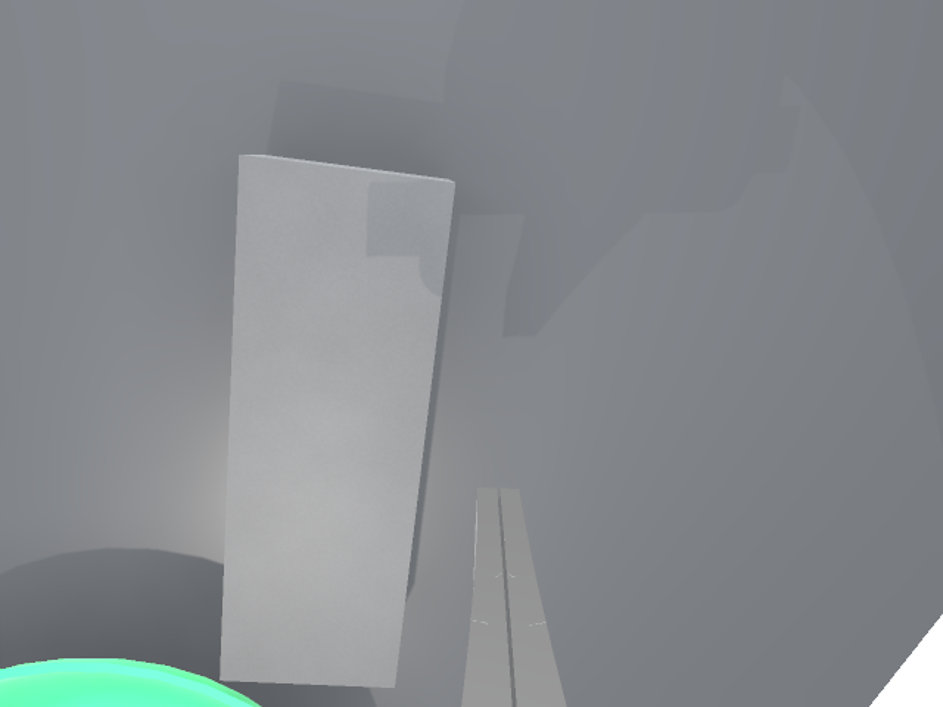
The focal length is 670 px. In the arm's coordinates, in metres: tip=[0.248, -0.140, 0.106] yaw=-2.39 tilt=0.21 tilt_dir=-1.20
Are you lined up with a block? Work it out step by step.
Block: pixel (327, 416)
Spot straight below the gripper: (474, 416)
Error right in the image: about -0.040 m
Error up in the image: about 0.011 m
Image right, in the arm's axes = (cos(yaw), sin(yaw)) = (cos(-2.39), sin(-2.39)) = (-0.731, -0.683)
Image up, in the arm's axes = (-sin(yaw), cos(yaw)) = (0.683, -0.731)
Move = error right * image right + error up * image up = -0.040 * (-0.731, -0.683) + 0.011 * (0.683, -0.731) = (0.037, 0.019) m
Target = tip + move = (0.248, -0.140) + (0.037, 0.019) = (0.285, -0.121) m
Length of the move = sqrt(0.037^2 + 0.019^2) = 0.042 m
Lined up (within 0.02 m)? 0.042 >= 0.02, so no
